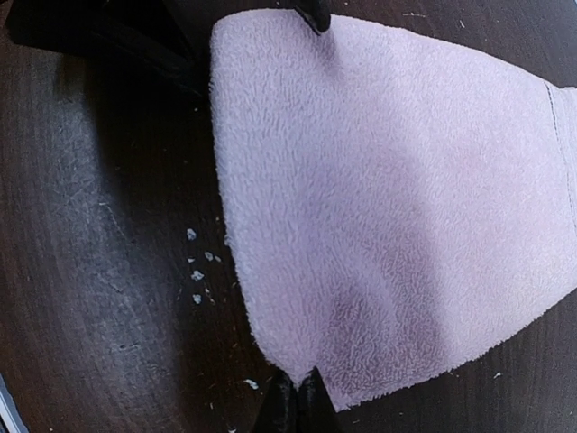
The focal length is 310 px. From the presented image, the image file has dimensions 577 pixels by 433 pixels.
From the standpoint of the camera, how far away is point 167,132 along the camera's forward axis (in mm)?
105

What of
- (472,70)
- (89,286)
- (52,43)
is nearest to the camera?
(52,43)

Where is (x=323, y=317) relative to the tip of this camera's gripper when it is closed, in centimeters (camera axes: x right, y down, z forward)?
(0.8, -2.1, 0.5)

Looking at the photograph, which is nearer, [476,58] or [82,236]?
[82,236]

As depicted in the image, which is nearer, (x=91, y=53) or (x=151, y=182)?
(x=91, y=53)

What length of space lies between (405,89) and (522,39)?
179 mm

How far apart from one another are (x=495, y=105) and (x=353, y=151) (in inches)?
3.87

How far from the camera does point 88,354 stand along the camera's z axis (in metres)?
0.09

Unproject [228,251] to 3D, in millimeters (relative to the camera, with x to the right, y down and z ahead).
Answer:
(-23, 13, 108)

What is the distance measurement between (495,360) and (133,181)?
0.681ft

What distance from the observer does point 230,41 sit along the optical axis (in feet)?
0.33

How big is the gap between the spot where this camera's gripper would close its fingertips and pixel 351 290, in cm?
3.6

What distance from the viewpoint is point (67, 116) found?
94 millimetres

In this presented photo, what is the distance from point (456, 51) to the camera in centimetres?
13.5

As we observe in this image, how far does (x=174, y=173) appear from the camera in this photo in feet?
0.34

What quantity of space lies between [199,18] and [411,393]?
0.20 metres

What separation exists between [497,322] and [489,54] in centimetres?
16.9

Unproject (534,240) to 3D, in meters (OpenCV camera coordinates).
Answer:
(0.133, 0.014, 0.132)

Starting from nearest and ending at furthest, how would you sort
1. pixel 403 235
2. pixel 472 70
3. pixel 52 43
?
pixel 52 43
pixel 403 235
pixel 472 70

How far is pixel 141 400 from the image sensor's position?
0.09 m

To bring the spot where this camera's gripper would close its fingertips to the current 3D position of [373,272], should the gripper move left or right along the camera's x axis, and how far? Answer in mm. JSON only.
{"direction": "right", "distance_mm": 28}

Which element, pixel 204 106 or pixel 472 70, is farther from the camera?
pixel 472 70

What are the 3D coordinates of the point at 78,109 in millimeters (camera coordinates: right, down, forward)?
(-84, -41, 95)

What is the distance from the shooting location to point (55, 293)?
89mm

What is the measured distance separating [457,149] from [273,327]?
0.11 metres

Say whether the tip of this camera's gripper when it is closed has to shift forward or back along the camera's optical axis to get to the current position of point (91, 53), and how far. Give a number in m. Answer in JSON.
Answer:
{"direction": "back", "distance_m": 0.022}

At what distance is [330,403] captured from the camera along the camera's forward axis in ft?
0.22
